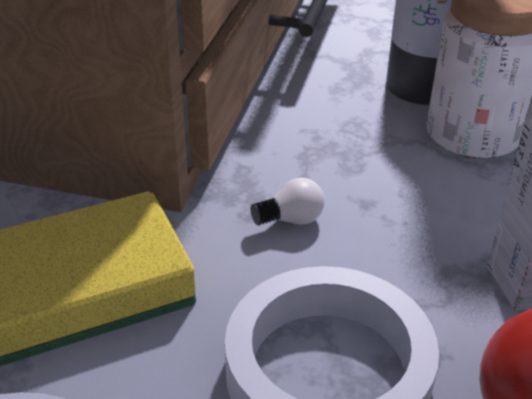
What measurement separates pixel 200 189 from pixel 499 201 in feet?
0.627

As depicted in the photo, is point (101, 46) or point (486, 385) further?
point (101, 46)

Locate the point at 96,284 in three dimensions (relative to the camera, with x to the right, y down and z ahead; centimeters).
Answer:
(-8.6, 4.3, 38.7)

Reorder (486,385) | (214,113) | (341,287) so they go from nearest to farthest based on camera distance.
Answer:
1. (486,385)
2. (341,287)
3. (214,113)

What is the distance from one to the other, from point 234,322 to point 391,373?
8.2 centimetres

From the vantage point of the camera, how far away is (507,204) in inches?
15.99

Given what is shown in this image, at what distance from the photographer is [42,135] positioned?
18.35 inches

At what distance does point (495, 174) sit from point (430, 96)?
93mm

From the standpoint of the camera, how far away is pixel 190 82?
1.458 feet

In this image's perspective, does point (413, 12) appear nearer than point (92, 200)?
No

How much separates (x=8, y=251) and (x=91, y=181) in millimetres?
87

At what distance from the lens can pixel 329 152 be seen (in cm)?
52.8

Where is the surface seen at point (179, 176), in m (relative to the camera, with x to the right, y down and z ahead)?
(-0.052, -0.014, 0.461)

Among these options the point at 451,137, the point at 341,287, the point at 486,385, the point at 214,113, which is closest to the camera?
the point at 486,385

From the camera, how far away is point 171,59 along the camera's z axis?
1.357 feet

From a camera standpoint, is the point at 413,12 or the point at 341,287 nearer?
the point at 341,287

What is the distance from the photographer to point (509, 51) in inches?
18.35

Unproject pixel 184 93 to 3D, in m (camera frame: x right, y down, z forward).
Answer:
(-0.048, -0.063, 0.454)

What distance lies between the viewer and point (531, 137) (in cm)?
37.4

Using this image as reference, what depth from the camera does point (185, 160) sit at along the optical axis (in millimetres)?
468

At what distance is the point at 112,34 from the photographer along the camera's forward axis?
16.11 inches

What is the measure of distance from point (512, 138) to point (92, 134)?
27.4 centimetres

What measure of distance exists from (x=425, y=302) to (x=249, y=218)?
0.394 ft
